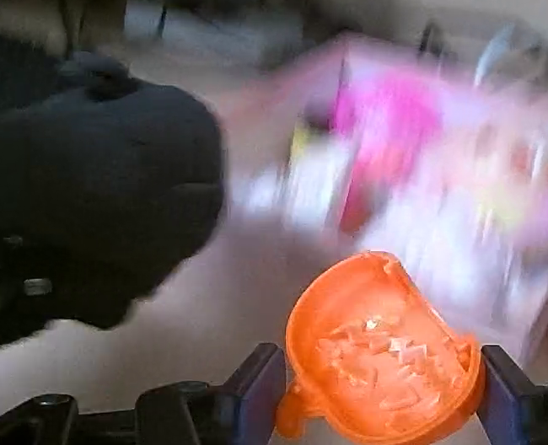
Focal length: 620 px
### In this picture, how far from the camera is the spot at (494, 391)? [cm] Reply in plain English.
Seen from the camera, the spot at (494, 391) lies at a depth of 11.1 cm.

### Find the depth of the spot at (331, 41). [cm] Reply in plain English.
Looking through the camera, the spot at (331, 41) is about 54.3 cm away.

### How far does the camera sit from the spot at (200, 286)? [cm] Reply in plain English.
The spot at (200, 286) is at a depth of 32.6 cm.

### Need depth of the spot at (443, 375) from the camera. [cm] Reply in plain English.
Seen from the camera, the spot at (443, 375) lies at a depth of 12.5 cm.

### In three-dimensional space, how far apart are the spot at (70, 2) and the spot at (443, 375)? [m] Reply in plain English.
The actual distance between the spot at (70, 2) and the spot at (443, 375) is close to 0.652 m.

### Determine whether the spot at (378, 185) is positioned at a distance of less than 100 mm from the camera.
No.

